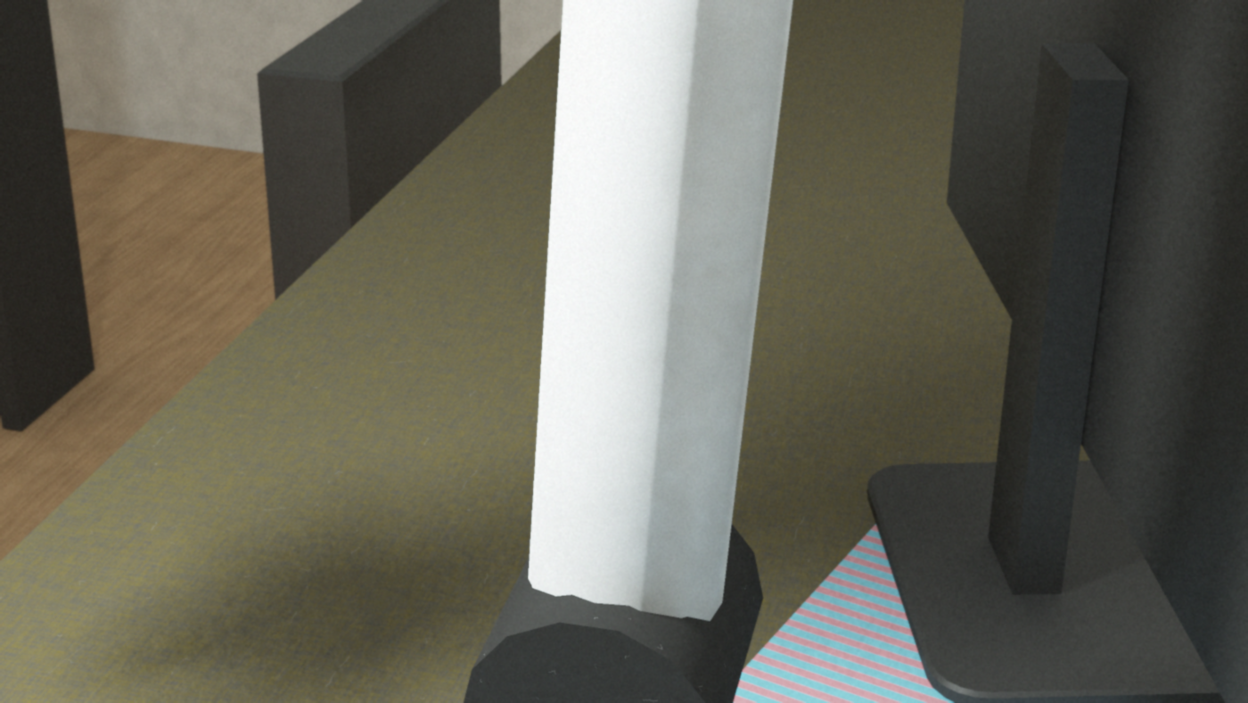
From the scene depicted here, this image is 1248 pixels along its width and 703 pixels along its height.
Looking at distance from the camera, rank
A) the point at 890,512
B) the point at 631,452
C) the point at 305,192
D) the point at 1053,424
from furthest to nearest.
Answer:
the point at 305,192
the point at 890,512
the point at 1053,424
the point at 631,452

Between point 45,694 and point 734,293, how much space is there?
45.7cm

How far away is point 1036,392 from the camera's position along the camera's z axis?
35.45 inches

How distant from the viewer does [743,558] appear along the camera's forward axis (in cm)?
71.0

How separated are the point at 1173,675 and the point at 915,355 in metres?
0.371

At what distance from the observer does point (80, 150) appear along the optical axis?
4155 mm

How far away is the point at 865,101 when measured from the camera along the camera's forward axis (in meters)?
1.687

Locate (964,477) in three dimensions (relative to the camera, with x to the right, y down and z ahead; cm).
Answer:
(19.1, 7.1, 105.7)

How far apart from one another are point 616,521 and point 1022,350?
1.187 feet

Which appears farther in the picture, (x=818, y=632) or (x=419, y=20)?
(x=419, y=20)

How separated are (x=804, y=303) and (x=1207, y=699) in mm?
478

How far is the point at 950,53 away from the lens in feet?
5.963

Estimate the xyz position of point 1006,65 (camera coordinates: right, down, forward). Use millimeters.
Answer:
(213, -159, 1050)

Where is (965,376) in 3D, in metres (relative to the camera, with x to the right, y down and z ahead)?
(0.217, 0.016, 1.195)

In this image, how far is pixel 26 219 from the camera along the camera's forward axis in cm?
291.9

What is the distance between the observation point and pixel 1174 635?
0.920 m

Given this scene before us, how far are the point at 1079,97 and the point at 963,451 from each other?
32.0 centimetres

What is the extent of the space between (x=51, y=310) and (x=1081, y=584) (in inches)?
93.31

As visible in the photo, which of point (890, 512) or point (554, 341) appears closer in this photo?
point (554, 341)

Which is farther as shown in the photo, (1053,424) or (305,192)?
(305,192)

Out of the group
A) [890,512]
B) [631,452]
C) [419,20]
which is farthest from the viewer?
[419,20]

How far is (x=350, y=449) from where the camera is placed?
110.4 centimetres

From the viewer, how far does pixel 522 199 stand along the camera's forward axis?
146.4 centimetres
